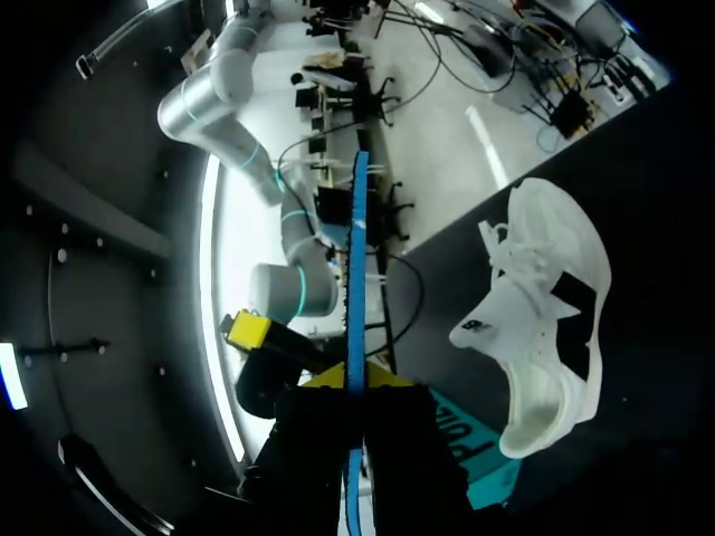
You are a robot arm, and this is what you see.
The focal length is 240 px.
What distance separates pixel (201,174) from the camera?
2813 millimetres.
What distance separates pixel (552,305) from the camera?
151 millimetres.
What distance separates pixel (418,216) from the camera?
2214 millimetres.
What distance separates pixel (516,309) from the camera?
158 millimetres.
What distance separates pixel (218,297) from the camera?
2920 millimetres.
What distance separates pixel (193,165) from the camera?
2773 millimetres.
